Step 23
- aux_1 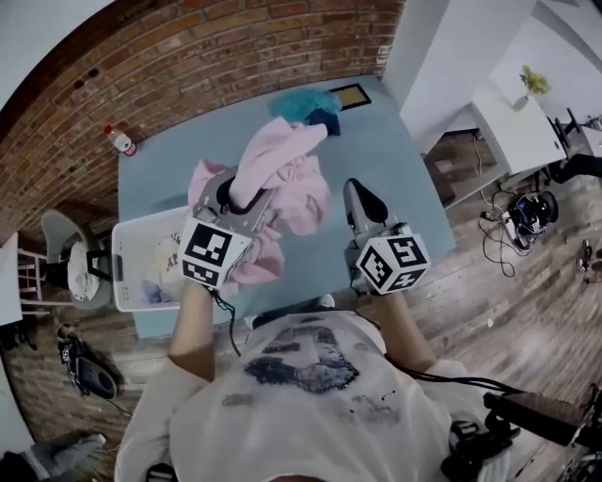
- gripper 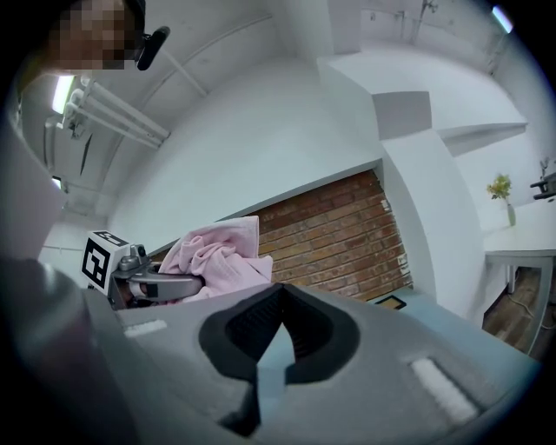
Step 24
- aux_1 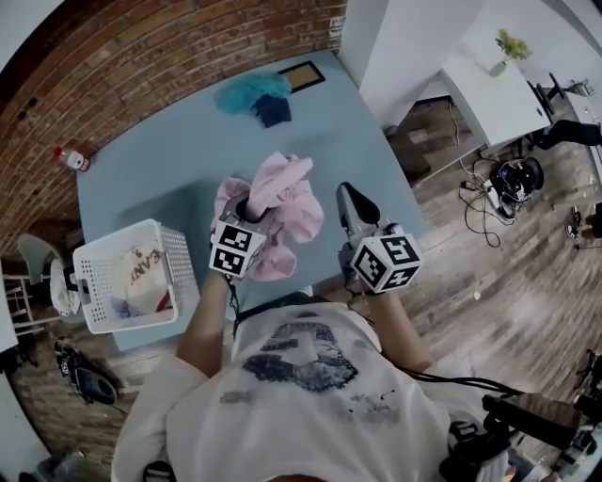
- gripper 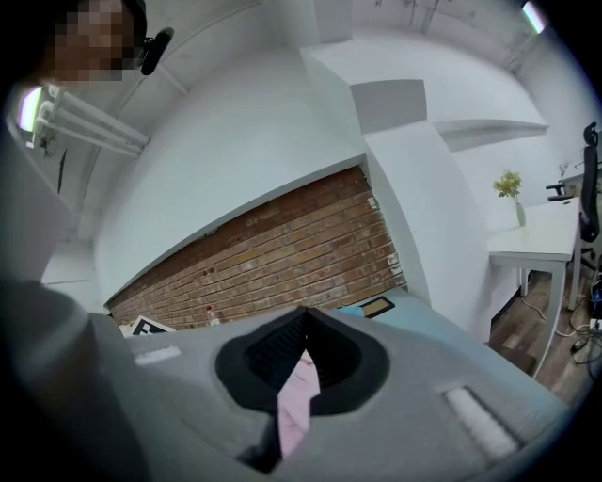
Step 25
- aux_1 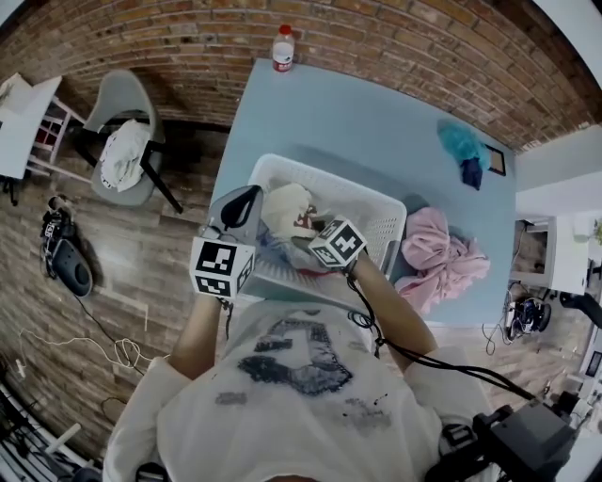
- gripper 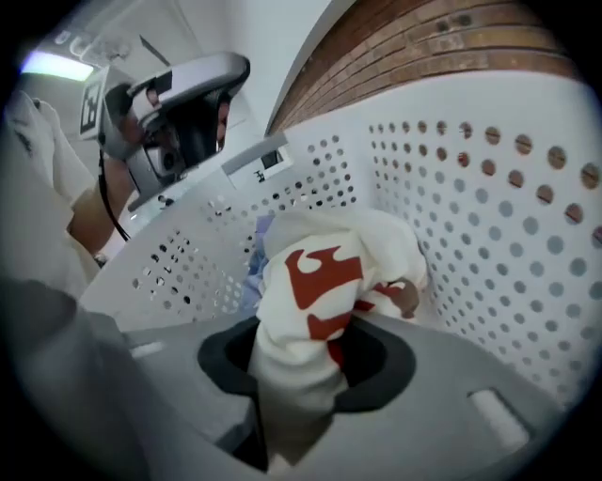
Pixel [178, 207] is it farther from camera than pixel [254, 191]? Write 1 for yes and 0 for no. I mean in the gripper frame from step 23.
1
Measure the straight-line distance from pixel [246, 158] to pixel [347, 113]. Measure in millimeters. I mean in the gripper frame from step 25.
Around 118 mm.
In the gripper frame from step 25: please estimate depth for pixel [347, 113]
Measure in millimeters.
Around 115 mm.
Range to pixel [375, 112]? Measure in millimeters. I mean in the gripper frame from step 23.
Around 399 mm.
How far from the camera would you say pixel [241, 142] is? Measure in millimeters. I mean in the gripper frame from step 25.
Around 3269 mm.
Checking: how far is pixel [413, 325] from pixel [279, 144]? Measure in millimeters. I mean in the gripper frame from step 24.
Around 940 mm.
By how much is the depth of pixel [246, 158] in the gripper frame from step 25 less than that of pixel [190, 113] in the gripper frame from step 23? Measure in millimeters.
976 mm.
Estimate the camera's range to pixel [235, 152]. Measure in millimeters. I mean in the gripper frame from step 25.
Around 3355 mm.
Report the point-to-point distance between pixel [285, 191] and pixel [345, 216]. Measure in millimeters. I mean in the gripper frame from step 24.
Around 328 mm.
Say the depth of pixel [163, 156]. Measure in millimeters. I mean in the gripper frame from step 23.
Around 1109 mm.
